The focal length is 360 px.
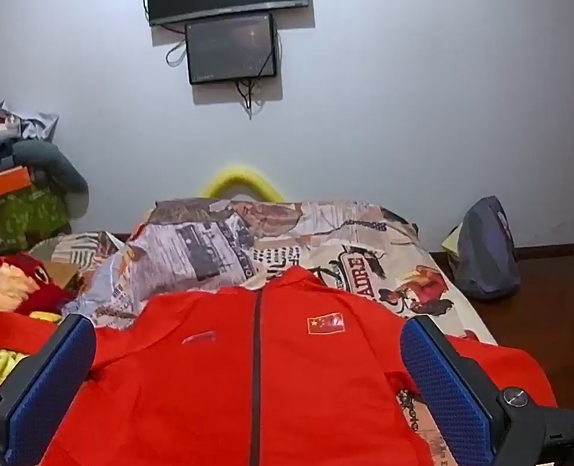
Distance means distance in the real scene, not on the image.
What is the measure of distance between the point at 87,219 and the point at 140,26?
41.40 inches

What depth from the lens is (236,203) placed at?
972mm

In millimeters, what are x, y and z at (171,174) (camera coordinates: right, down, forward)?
(-550, -279, 1645)

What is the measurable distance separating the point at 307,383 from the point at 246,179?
1269mm

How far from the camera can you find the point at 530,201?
1.62 metres

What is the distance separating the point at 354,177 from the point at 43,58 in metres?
1.71

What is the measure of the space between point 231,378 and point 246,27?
1.35 metres

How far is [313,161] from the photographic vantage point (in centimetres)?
160.2

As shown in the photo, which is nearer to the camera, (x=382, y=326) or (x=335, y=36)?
(x=382, y=326)

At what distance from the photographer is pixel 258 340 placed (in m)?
0.53

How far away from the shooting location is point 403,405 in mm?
408

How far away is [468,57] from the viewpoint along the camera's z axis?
54.51 inches

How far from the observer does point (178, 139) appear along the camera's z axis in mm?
1579

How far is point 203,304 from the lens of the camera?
2.129ft

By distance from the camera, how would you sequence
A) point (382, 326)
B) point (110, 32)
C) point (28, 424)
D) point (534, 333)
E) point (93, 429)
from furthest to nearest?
point (110, 32)
point (534, 333)
point (382, 326)
point (93, 429)
point (28, 424)

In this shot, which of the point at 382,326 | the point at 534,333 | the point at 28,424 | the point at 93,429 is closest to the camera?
the point at 28,424

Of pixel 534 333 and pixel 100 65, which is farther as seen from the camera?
pixel 100 65

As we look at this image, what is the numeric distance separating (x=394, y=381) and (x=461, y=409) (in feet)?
1.35

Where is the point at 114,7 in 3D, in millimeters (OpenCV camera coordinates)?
(-790, -1073, 1325)

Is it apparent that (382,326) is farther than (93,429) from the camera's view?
Yes

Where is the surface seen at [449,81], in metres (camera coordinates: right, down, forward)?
(0.760, -0.675, 1.434)

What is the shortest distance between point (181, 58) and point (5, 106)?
1.09 meters

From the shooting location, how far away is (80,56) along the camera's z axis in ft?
4.64
